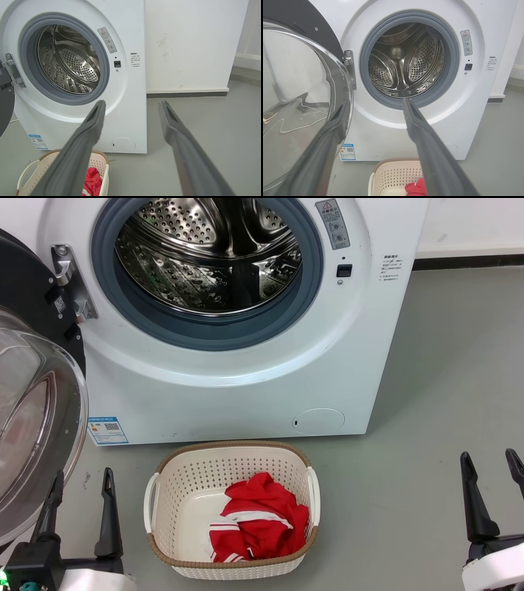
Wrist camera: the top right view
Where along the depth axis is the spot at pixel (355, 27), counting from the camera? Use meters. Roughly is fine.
0.40 meters

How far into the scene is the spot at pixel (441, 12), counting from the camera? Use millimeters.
400 millimeters

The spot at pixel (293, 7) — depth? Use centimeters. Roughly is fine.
22 centimeters

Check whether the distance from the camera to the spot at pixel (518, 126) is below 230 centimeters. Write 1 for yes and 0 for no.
1

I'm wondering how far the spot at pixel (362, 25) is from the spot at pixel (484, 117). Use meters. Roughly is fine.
1.06 meters

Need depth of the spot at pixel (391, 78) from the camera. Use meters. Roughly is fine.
0.86 meters

